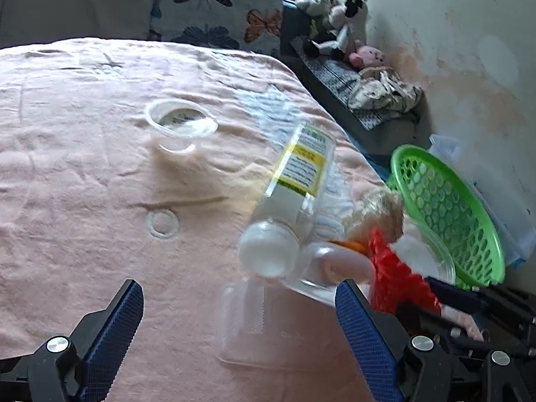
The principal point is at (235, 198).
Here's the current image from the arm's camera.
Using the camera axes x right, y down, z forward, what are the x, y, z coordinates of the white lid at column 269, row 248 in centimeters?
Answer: 2.1, 2.9, 19.5
